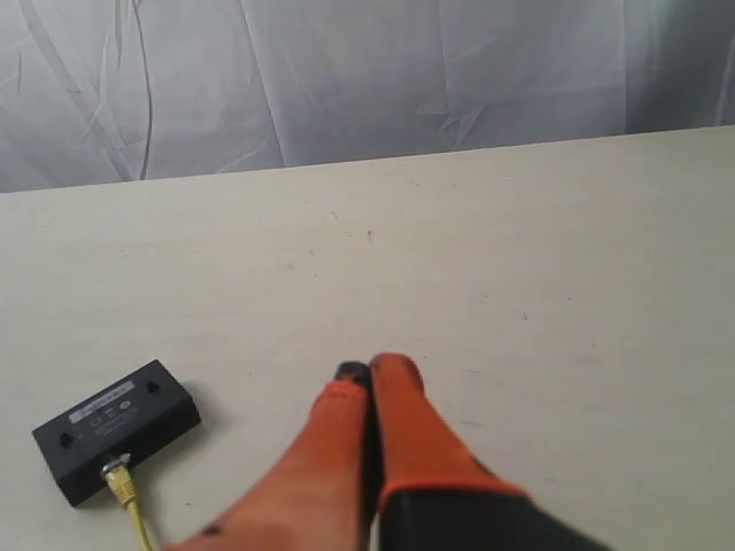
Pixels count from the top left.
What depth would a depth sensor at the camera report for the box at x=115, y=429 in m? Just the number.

0.344

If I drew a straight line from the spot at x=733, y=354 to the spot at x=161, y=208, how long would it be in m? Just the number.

0.573

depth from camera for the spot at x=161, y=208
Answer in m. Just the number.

0.665

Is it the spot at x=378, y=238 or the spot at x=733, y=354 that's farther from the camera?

spot at x=378, y=238

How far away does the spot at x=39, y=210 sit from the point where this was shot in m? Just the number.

0.709

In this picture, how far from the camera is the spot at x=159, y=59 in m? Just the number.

0.794

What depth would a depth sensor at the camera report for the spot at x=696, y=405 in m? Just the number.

0.330

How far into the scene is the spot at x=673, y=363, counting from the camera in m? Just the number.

0.359

